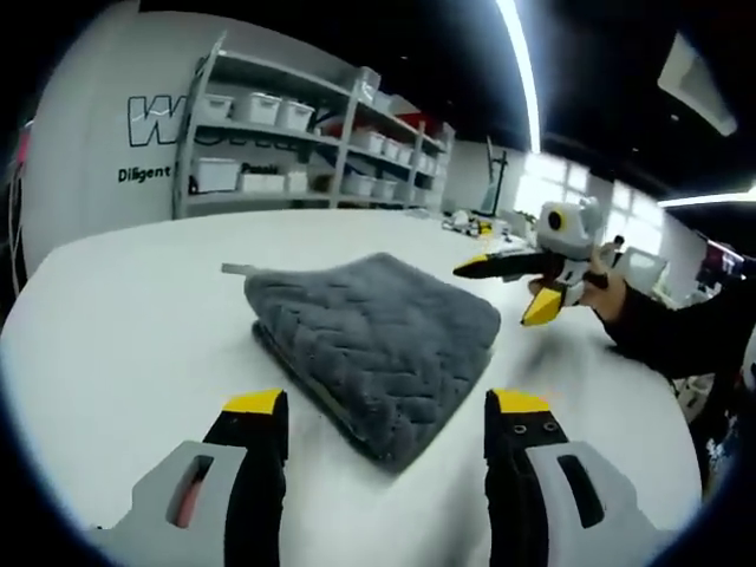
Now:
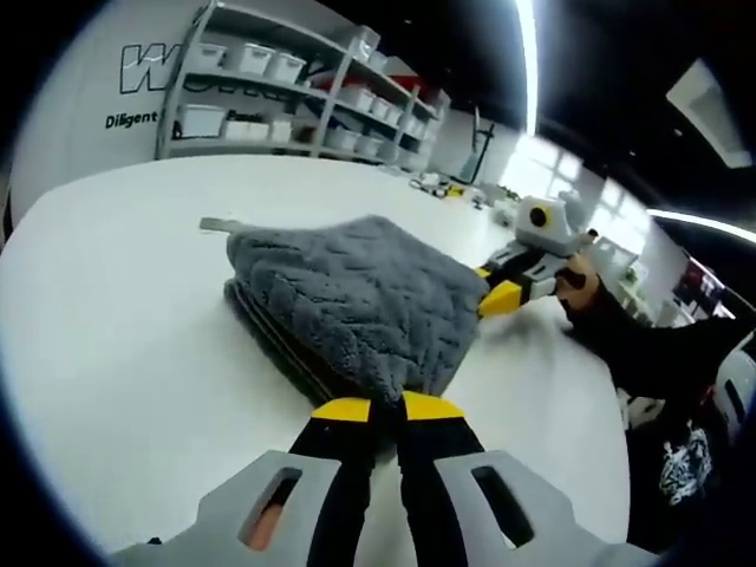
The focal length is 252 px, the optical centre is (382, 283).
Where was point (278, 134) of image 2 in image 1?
[294, 184]
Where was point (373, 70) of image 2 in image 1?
[379, 111]
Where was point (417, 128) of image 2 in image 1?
[428, 164]
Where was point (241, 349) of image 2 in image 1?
[387, 484]
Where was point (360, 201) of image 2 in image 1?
[413, 256]
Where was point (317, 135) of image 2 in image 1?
[333, 183]
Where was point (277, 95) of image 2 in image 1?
[288, 144]
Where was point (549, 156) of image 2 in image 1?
[558, 171]
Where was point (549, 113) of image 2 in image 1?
[552, 128]
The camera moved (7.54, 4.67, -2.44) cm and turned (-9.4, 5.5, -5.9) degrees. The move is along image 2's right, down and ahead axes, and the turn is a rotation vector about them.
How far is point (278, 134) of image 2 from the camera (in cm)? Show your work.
Same point in image 1: (294, 184)
Lens distortion: too large to triangulate
Depth by eye ≈ 200.1 cm
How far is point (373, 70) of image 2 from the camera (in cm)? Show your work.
Same point in image 1: (379, 111)
Lens distortion: too large to triangulate
Depth by eye ≈ 206.9 cm
